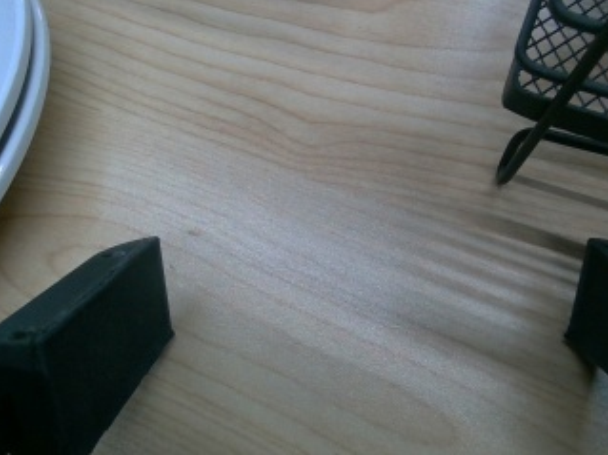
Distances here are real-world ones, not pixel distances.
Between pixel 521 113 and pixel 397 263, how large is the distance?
0.044 metres

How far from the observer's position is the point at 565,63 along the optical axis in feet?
0.412

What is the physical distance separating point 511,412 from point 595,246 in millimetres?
39

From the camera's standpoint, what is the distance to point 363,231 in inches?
4.17

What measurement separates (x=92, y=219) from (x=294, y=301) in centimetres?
5.9

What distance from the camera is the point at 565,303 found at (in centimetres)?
9.4

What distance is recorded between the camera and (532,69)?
0.249 ft

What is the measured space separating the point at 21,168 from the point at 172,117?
0.143ft

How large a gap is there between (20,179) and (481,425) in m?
0.133

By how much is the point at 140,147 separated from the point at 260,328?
65mm

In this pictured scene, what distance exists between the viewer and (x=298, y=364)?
0.303 feet

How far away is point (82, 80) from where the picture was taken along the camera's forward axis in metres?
0.136

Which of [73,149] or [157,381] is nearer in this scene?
[157,381]

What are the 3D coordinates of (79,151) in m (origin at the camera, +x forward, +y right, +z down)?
(0.124, -0.064, -0.022)

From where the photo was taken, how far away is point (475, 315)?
0.094 metres

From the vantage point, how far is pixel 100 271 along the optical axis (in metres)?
0.070

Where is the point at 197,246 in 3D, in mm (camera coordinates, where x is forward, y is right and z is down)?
(107, -27, 5)

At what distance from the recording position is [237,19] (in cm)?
14.5

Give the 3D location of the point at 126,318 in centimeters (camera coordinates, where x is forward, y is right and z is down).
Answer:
(7.1, -2.9, 1.5)

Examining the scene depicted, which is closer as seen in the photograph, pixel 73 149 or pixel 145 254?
pixel 145 254
